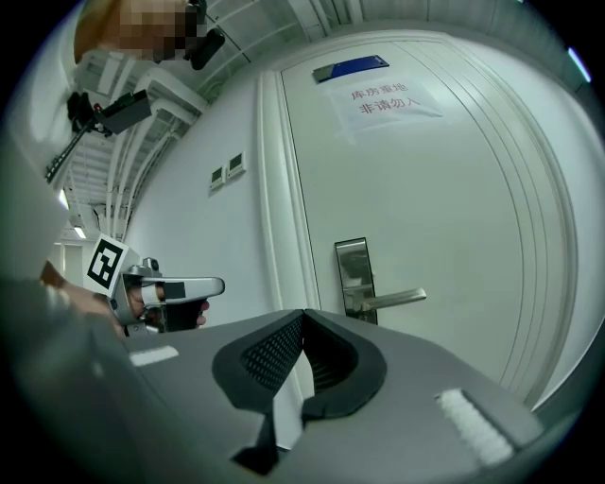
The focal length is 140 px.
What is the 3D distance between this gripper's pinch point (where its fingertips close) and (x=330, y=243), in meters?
0.232

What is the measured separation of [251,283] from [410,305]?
41.3 centimetres

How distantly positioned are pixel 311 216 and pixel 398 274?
0.234 metres

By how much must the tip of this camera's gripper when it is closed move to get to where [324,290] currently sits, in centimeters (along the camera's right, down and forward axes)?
(5.7, 6.4, 21.5)

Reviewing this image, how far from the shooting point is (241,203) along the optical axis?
43.1 centimetres

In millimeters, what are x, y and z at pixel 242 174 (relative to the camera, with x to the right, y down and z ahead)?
(-207, -225, 440)

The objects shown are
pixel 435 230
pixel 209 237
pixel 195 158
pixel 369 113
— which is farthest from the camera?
pixel 195 158

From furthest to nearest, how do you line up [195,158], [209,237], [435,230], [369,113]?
[195,158], [209,237], [369,113], [435,230]

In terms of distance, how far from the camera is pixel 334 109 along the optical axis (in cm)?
32.9

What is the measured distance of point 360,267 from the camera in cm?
28.6

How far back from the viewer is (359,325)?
7.9 centimetres

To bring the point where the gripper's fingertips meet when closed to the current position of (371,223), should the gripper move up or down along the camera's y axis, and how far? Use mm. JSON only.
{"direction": "up", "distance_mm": 90}

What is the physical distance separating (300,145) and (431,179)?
0.346m

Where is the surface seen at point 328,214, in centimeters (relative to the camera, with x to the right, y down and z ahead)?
(5.9, -6.2, 32.7)

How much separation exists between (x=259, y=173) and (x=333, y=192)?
0.714 ft

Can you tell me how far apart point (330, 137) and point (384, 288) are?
1.302 ft

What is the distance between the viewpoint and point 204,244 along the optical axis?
19.71 inches

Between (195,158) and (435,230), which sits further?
(195,158)

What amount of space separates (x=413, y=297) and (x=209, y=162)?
841 mm

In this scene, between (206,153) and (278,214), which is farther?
(206,153)

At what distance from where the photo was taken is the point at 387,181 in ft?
0.910

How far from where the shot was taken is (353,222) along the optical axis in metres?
0.305

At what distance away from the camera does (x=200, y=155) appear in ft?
1.890

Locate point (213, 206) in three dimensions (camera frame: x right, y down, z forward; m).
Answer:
(-0.348, -0.131, 0.491)

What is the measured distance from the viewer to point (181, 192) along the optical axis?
0.624m

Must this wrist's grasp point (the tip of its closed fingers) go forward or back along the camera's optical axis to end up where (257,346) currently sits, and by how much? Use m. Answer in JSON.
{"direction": "back", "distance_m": 0.047}

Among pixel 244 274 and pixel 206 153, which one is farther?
pixel 206 153
